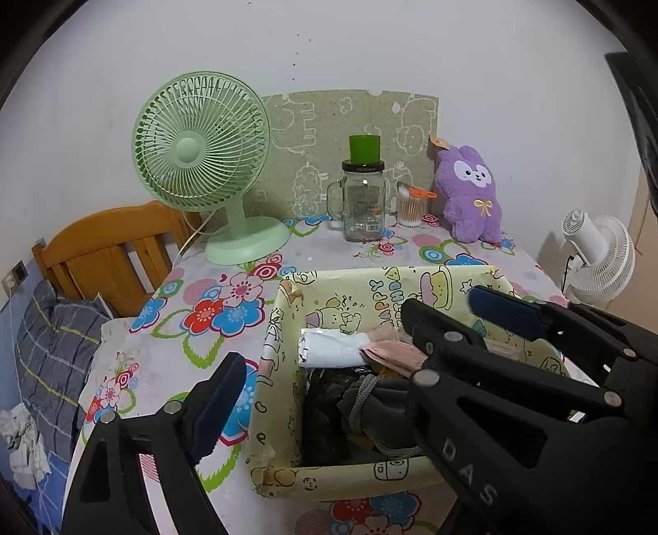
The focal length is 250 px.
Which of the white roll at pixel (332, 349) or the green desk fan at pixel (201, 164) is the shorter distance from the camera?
The closer one is the white roll.
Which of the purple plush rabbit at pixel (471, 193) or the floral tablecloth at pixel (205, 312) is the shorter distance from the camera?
The closer one is the floral tablecloth.
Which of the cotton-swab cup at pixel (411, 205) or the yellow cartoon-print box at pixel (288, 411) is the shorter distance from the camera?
The closer one is the yellow cartoon-print box.
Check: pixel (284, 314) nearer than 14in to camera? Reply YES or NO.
YES
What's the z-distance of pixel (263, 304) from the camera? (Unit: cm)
32.8cm or so.
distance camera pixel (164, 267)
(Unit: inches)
23.2in.
